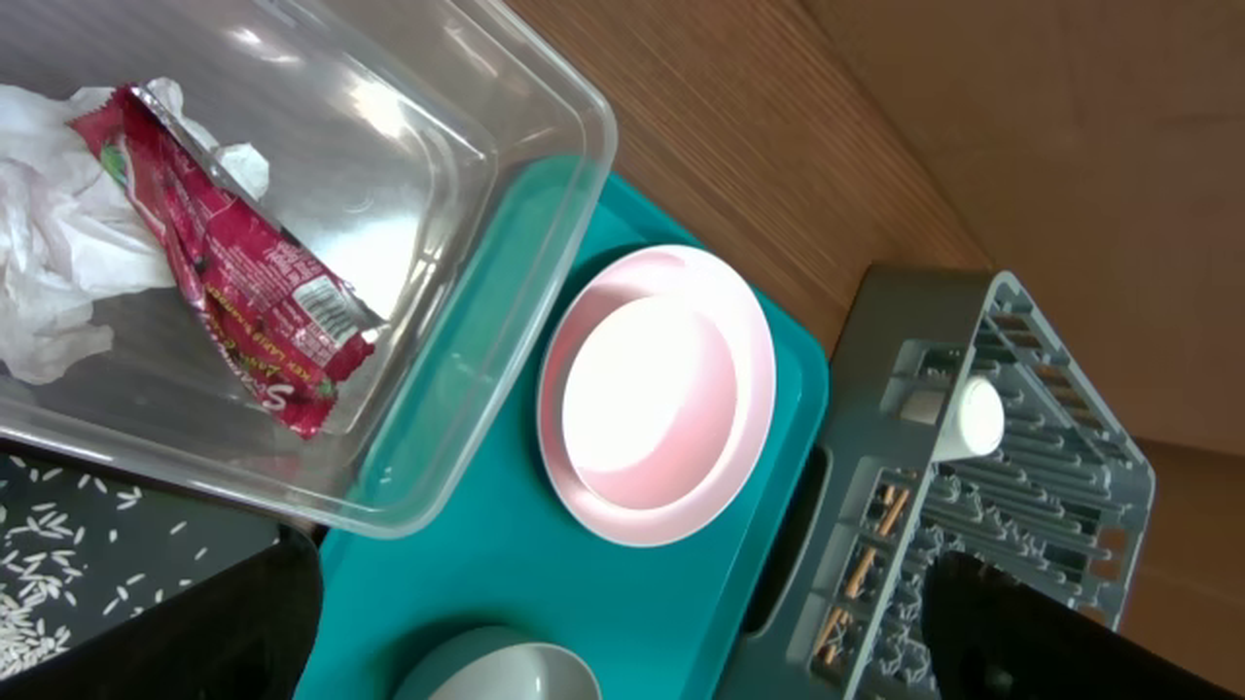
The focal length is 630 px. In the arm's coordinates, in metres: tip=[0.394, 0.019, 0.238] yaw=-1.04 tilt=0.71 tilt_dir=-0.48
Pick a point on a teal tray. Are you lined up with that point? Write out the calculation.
Teal tray: pixel (502, 564)
Where the gripper would land if lowered straight down: (325, 385)
Error right in the picture ≈ 0.094 m
Error up in the picture ≈ -0.114 m
Picture right, in the arm's axes = (cos(yaw), sin(yaw)) = (cos(-1.04), sin(-1.04)) = (0.506, -0.862)
Picture up, in the arm's axes = (-sin(yaw), cos(yaw)) = (0.862, 0.506)
Move = error right × picture right + error up × picture up = 0.094 × (0.506, -0.862) + (-0.114) × (0.862, 0.506) = (-0.051, -0.139) m
Target = tip + move = (0.394, 0.019) + (-0.051, -0.139) = (0.343, -0.120) m
Length of the move = √((-0.051)² + (-0.139)²) = 0.148 m
Lined up (within 0.02 m)? 0.148 ≥ 0.02, so no
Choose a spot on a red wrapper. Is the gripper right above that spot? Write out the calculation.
Red wrapper: pixel (275, 304)
Where the gripper would land if lowered straight down: (325, 385)
Error right in the picture ≈ -0.017 m
Error up in the picture ≈ 0.034 m
Picture right, in the arm's axes = (cos(yaw), sin(yaw)) = (cos(-1.04), sin(-1.04)) = (0.506, -0.862)
Picture up, in the arm's axes = (-sin(yaw), cos(yaw)) = (0.862, 0.506)
Move = error right × picture right + error up × picture up = -0.017 × (0.506, -0.862) + 0.034 × (0.862, 0.506) = (0.021, 0.032) m
Target = tip + move = (0.394, 0.019) + (0.021, 0.032) = (0.415, 0.051) m
Length of the move = √(0.021² + 0.032²) = 0.038 m
Lined up (within 0.02 m)? 0.038 ≥ 0.02, so no
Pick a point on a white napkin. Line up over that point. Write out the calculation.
White napkin: pixel (80, 249)
Where the gripper would land if lowered straight down: (325, 385)
Error right in the picture ≈ -0.078 m
Error up in the picture ≈ 0.054 m
Picture right, in the arm's axes = (cos(yaw), sin(yaw)) = (cos(-1.04), sin(-1.04)) = (0.506, -0.862)
Picture up, in the arm's axes = (-sin(yaw), cos(yaw)) = (0.862, 0.506)
Move = error right × picture right + error up × picture up = -0.078 × (0.506, -0.862) + 0.054 × (0.862, 0.506) = (0.007, 0.095) m
Target = tip + move = (0.394, 0.019) + (0.007, 0.095) = (0.401, 0.114) m
Length of the move = √(0.007² + 0.095²) = 0.095 m
Lined up before moving (within 0.02 m)? 0.095 ≥ 0.02, so no
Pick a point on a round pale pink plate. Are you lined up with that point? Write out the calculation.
Round pale pink plate: pixel (681, 273)
Where the gripper would land if lowered straight down: (325, 385)
Error right in the picture ≈ 0.207 m
Error up in the picture ≈ 0.052 m
Picture right, in the arm's axes = (cos(yaw), sin(yaw)) = (cos(-1.04), sin(-1.04)) = (0.506, -0.862)
Picture up, in the arm's axes = (-sin(yaw), cos(yaw)) = (0.862, 0.506)
Move = error right × picture right + error up × picture up = 0.207 × (0.506, -0.862) + 0.052 × (0.862, 0.506) = (0.150, -0.152) m
Target = tip + move = (0.394, 0.019) + (0.150, -0.152) = (0.544, -0.133) m
Length of the move = √(0.150² + (-0.152)²) = 0.214 m
Lined up (within 0.02 m)? 0.214 ≥ 0.02, so no
